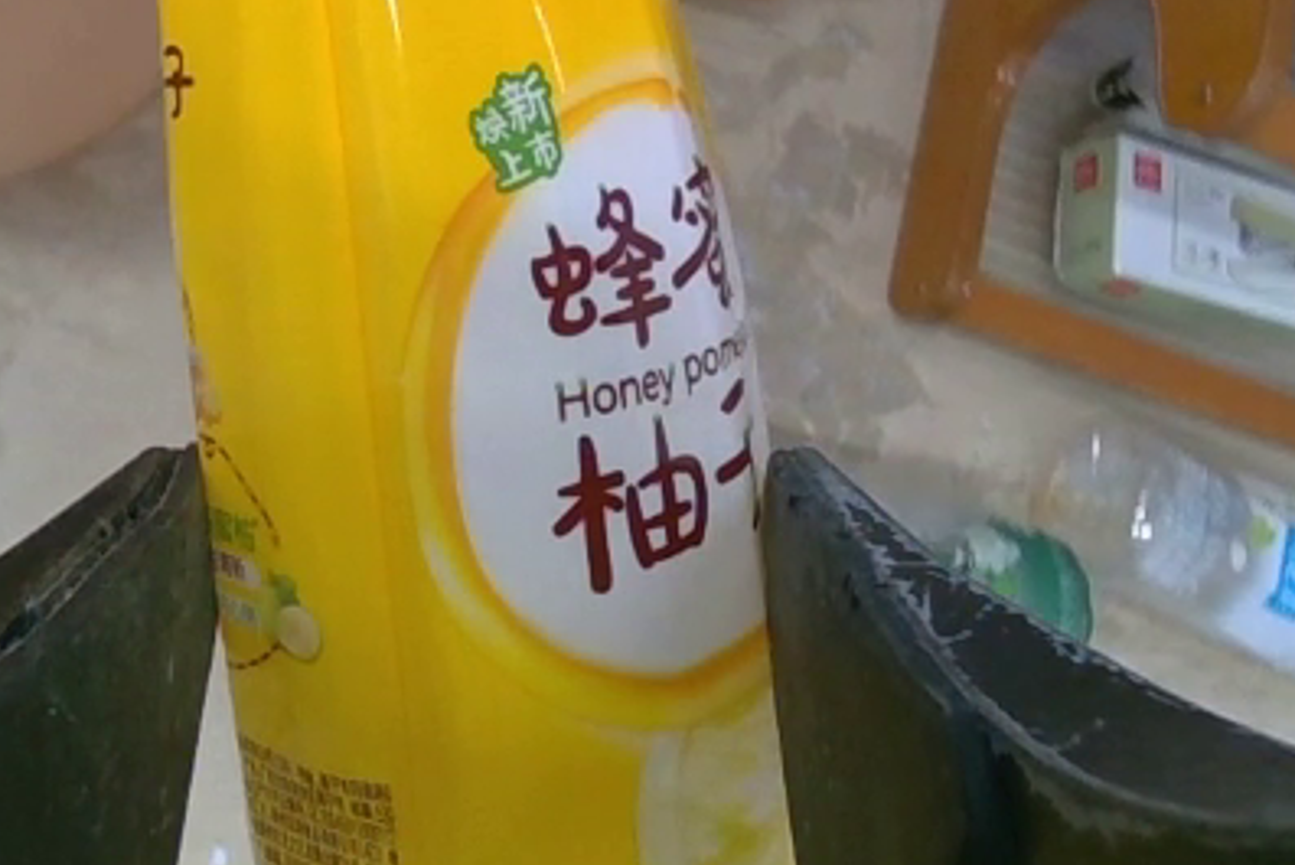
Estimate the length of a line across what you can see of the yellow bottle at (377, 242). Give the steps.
True size ≈ 5.1 cm
Edge pixels: (181, 266), (725, 202)
Apparent size = √((725 - 181)² + (266 - 202)²) = 548 px
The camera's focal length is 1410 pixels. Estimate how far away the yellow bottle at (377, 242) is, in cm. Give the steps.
Distance from the camera = focal length · true size / apparent size = 1410 · 5.1 / 548 = 13.1 cm
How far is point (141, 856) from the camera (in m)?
0.109
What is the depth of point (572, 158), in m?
0.124
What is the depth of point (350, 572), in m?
0.124
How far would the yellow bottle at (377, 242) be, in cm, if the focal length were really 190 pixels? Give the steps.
Distance from the camera = focal length · true size / apparent size = 190 · 5.1 / 548 = 1.8 cm
